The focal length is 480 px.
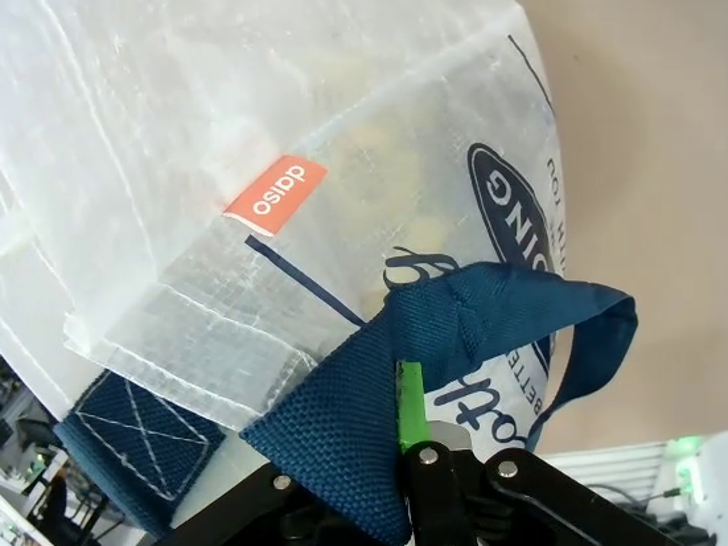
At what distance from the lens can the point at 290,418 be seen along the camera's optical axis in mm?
97

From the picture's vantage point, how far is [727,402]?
353mm

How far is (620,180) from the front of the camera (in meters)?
0.303

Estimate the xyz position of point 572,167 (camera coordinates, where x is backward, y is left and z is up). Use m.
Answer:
(-0.309, -0.145, 0.074)

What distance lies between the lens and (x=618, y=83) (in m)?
0.273

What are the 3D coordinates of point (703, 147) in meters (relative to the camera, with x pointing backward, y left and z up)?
(-0.272, -0.239, 0.090)

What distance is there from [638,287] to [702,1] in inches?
8.68

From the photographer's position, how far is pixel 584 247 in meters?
0.333

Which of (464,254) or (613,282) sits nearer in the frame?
(464,254)

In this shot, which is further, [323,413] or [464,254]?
[464,254]

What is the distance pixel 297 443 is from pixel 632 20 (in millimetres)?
316

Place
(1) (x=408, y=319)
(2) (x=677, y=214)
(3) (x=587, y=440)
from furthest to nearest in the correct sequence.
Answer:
(3) (x=587, y=440) → (2) (x=677, y=214) → (1) (x=408, y=319)

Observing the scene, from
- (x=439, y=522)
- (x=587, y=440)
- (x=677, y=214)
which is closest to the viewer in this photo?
(x=439, y=522)

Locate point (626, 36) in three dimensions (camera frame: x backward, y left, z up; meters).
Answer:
(-0.256, -0.173, 0.155)

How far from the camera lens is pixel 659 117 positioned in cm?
27.4

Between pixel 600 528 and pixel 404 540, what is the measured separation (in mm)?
39

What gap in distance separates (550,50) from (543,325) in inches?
8.21

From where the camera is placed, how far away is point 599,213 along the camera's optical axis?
12.55 inches

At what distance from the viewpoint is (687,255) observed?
31.0 cm

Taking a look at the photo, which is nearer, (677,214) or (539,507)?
(539,507)

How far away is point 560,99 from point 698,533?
73.6 cm

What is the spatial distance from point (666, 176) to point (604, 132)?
5.7 cm

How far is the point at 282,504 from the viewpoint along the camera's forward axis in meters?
0.089
